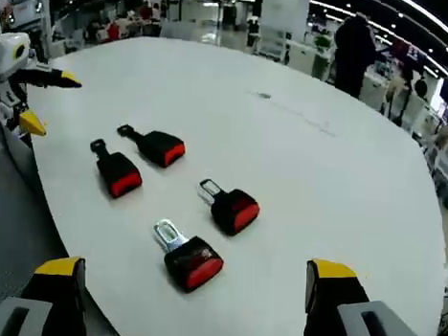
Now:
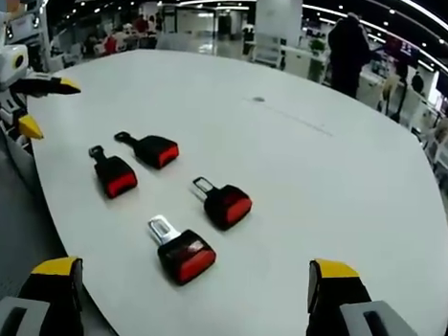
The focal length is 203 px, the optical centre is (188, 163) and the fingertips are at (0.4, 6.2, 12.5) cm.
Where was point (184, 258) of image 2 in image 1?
[192, 266]
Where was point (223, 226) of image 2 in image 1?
[230, 232]
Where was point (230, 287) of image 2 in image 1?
[236, 294]
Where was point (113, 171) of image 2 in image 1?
[117, 169]
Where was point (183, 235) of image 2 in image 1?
[190, 242]
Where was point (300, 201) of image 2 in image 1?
[304, 205]
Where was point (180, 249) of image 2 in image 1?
[188, 256]
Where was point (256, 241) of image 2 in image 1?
[261, 246]
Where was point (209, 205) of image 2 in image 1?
[216, 209]
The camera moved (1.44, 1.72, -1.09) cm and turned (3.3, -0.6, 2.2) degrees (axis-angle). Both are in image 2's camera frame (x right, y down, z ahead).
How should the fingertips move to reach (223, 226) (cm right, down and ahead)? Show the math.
In image 1: (230, 232)
Lens distortion: small
Corrected for the turn = (230, 232) rotated by (-3.3, 0.6, -2.2) degrees = (236, 244)
Disparity in y = 244 - 226 = 18 px
Pixels from centre = 244 - 163 = 81 px
Depth = (focal length * move down - pixels from centre * move ahead) / disparity = (203 * 1.72 - 81 * (-1.09)) / 18 = (349.16 - (-88.29)) / 18 = 437.45 / 18 = 24.3 cm
Right of the camera ≈ 4.4 cm
Down from the camera ≈ 7.9 cm
From the fingertips = (right, down, depth) - fingertips = (4.4, 7.9, 24.3) - (0.4, 6.2, 12.5) = (4.0, 1.7, 11.8) cm
Would the fingertips close on that exact spot? no
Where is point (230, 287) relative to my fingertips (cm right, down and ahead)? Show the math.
In image 1: (236, 294)
Lens distortion: too large to triangulate
Depth by eye ≈ 19.2 cm
Right of the camera ≈ 4.7 cm
Down from the camera ≈ 13.9 cm
From the fingertips = (right, down, depth) - fingertips = (4.7, 13.9, 19.2) - (0.4, 6.2, 12.5) = (4.3, 7.7, 6.7) cm
Would the fingertips close on that exact spot? no
